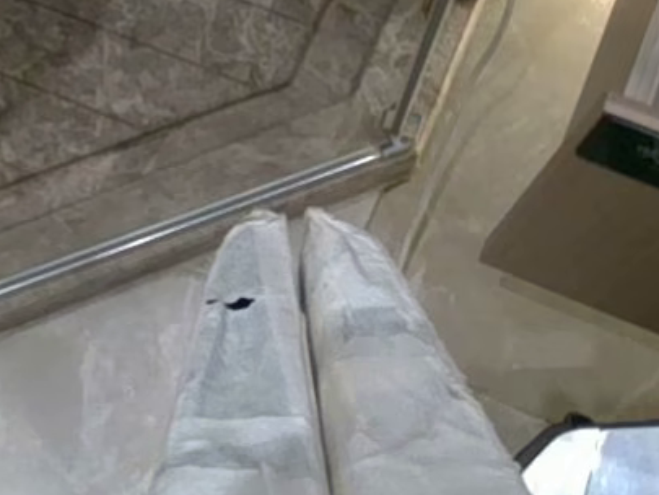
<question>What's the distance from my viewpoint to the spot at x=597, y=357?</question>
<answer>I'd estimate 932 mm.</answer>
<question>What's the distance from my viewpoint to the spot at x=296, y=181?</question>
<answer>I'd estimate 913 mm.</answer>
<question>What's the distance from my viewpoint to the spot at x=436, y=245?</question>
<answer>I'd estimate 945 mm.</answer>
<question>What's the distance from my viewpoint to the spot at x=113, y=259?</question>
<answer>I'd estimate 864 mm.</answer>
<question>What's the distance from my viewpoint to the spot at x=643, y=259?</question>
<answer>I'd estimate 636 mm.</answer>
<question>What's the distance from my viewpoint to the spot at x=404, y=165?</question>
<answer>I'd estimate 942 mm.</answer>
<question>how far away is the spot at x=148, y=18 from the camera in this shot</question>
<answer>Around 957 mm.</answer>
